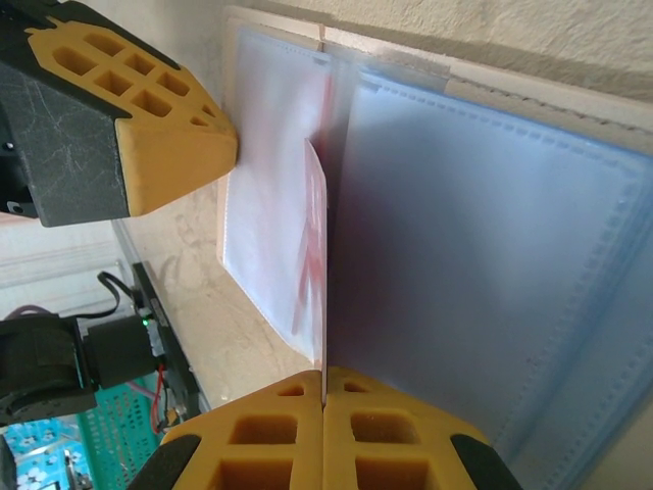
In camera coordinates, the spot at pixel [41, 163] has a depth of 5in.
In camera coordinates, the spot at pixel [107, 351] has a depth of 14in.
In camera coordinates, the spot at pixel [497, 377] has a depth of 3in.
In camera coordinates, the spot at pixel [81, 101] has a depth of 4in.
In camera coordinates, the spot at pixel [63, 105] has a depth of 4in.
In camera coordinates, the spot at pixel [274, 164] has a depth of 5in.
